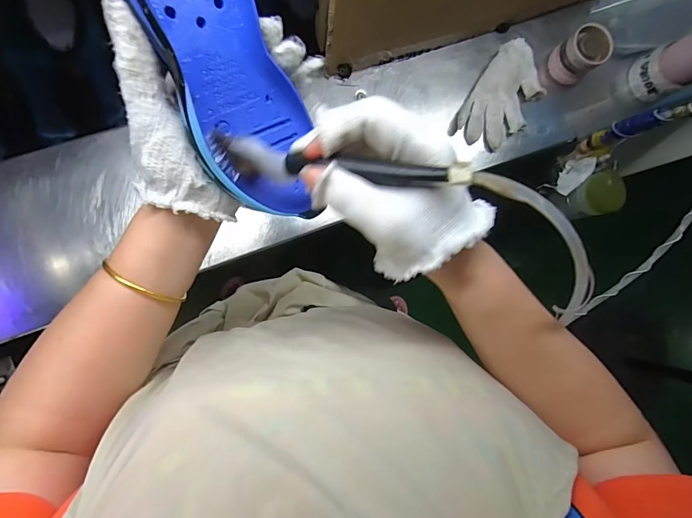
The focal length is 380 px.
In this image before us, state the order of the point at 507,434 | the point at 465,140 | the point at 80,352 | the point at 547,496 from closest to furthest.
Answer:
the point at 547,496 < the point at 507,434 < the point at 80,352 < the point at 465,140

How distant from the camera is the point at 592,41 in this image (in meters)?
0.608

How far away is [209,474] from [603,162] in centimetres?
82.5

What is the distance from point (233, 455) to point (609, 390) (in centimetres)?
26.3

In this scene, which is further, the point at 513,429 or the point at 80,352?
the point at 80,352

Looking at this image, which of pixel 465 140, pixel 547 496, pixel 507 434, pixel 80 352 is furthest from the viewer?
pixel 465 140

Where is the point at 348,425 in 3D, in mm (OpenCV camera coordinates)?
(1, 83, 192)

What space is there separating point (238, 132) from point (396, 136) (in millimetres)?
118

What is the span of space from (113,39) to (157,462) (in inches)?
8.80

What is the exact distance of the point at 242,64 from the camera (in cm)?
25.6

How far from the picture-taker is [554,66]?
2.139 feet

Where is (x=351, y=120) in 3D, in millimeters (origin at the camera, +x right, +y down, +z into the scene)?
(3, -76, 212)

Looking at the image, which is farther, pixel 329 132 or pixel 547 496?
pixel 329 132

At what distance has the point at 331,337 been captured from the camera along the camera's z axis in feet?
0.898

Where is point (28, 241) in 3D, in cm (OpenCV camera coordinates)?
(-45.4, -2.5, 54.9)

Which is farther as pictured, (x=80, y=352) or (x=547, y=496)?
(x=80, y=352)

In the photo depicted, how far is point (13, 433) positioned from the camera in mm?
235

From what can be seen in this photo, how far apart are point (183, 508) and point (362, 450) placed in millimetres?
79

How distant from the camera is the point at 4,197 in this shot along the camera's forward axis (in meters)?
0.539

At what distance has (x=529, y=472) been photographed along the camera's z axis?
181mm

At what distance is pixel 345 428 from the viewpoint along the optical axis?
0.190 meters

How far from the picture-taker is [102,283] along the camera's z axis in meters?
0.265

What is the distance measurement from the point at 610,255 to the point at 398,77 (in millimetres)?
846
